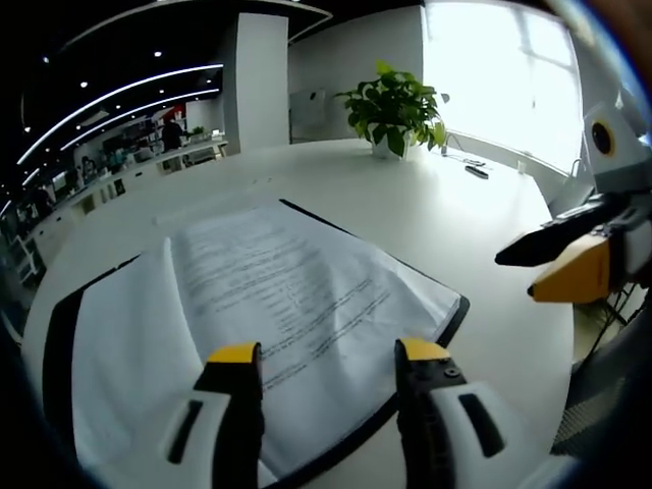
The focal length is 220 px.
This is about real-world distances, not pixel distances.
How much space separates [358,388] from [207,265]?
0.575 ft

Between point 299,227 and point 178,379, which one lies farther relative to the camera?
point 299,227

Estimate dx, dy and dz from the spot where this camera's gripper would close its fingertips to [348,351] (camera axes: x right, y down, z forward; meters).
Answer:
(0.009, 0.008, 0.006)

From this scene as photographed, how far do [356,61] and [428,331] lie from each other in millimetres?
3255

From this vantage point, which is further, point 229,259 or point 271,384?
point 229,259

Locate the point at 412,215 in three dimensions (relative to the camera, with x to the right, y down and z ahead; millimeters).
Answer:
(126, -45, 308)

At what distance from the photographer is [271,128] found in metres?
2.477

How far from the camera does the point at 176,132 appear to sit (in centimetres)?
296.1

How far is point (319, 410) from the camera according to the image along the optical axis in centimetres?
9.0

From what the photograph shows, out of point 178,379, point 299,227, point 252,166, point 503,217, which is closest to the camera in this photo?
point 178,379

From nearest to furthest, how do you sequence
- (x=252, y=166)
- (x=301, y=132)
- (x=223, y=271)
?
(x=223, y=271)
(x=252, y=166)
(x=301, y=132)

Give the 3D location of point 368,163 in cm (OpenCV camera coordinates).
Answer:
(11.9, -24.7, 61.5)

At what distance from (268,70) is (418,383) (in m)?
3.094

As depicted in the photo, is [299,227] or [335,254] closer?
[335,254]

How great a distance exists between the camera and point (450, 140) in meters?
1.752

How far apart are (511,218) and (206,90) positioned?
7.393m

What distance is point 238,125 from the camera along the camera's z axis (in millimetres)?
2166

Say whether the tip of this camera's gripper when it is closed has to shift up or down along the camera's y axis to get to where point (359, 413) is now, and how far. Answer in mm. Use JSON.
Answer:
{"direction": "down", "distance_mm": 31}

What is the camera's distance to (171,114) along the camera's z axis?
4167mm

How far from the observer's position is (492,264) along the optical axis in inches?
8.09

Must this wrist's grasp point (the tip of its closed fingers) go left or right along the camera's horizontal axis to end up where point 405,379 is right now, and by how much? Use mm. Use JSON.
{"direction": "right", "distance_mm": 30}

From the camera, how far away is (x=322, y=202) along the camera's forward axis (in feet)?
1.146

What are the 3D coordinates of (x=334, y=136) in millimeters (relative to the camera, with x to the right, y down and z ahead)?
(80, -1594, 2869)

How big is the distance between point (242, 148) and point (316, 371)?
278.9cm

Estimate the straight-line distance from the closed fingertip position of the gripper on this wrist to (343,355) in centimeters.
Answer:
1.1

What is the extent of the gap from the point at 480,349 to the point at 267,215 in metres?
0.294

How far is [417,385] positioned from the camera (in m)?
0.069
